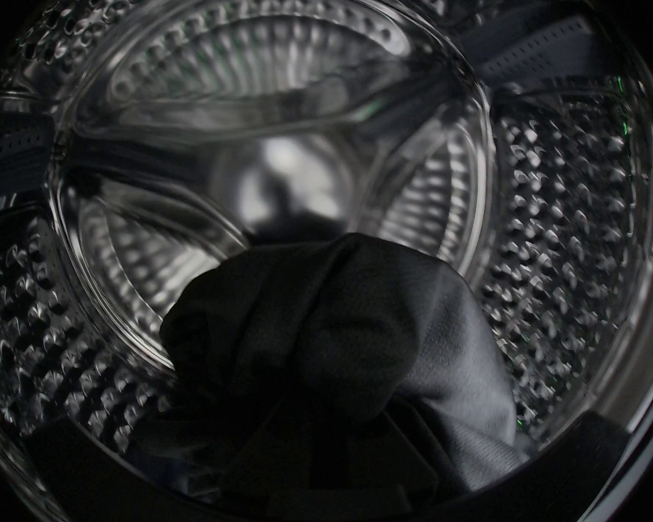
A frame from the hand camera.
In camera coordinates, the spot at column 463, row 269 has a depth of 9.4 inches.
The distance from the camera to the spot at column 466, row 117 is 6.1 inches.
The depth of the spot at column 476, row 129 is 6.5 inches.
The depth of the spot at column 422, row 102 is 5.4 inches.
